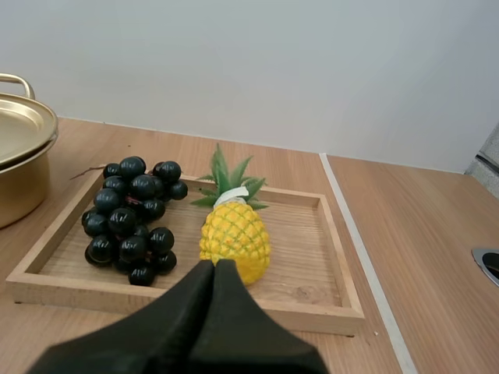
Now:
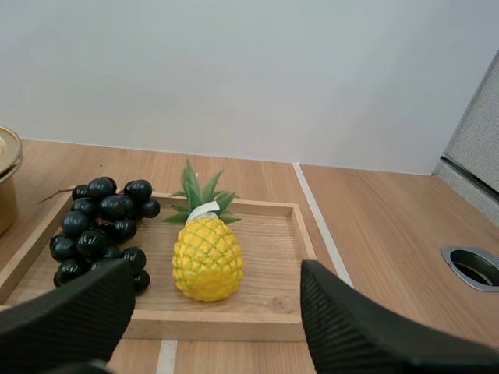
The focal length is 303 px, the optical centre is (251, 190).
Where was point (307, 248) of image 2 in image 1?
[334, 240]
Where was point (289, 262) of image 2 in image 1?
[314, 252]
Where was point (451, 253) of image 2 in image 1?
[483, 256]
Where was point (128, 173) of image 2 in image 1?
[155, 154]
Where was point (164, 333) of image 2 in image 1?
hidden
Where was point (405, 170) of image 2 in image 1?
[437, 167]
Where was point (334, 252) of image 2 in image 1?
[359, 245]
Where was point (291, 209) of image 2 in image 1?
[317, 199]
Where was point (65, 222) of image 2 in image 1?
[98, 198]
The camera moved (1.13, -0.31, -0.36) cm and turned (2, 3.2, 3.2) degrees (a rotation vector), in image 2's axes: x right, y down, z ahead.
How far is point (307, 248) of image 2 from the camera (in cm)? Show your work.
Match in image 1: (334, 240)
Lens distortion: small
Without the rotation = (334, 240) rotated by (-2, -3.2, -3.2) degrees = (319, 246)
Disparity in x = 319 - 307 = 12 px
Pixels from centre = 319 - 251 = 68 px
Depth = (focal length × move right - pixels from centre × move ahead) / disparity = (303 × 1.13 - 68 × (-0.36)) / 12 = (342.39 - (-24.48)) / 12 = 366.87 / 12 = 30.6 cm
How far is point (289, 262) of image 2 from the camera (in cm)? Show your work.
Match in image 1: (314, 252)
Lens distortion: small
Without the rotation = (314, 252) rotated by (-2, -3.2, -3.2) degrees = (301, 259)
Disparity in x = 301 - 289 = 12 px
Pixels from centre = 301 - 251 = 50 px
Depth = (focal length × move right - pixels from centre × move ahead) / disparity = (303 × 1.13 - 50 × (-0.36)) / 12 = (342.39 - (-18)) / 12 = 360.39 / 12 = 30.0 cm
